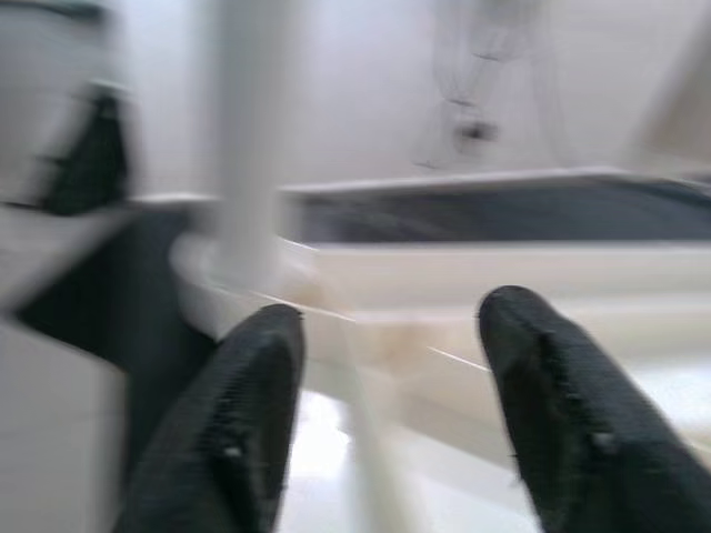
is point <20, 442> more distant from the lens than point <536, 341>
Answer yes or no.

Yes.

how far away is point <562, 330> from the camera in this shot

3.0 inches.

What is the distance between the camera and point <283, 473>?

3.5 inches.

